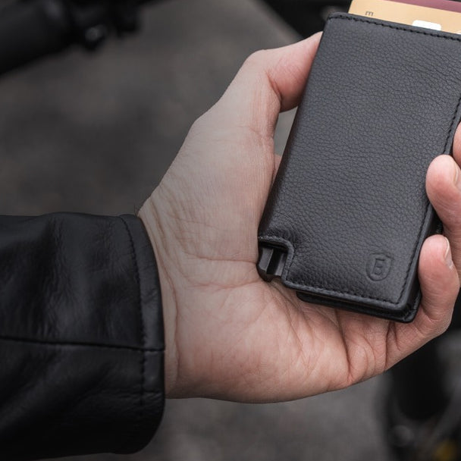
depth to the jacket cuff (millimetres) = 506
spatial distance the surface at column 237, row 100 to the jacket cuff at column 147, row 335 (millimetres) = 102
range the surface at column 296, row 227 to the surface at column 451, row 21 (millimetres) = 97
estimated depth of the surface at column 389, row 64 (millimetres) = 513
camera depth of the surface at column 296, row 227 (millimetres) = 511
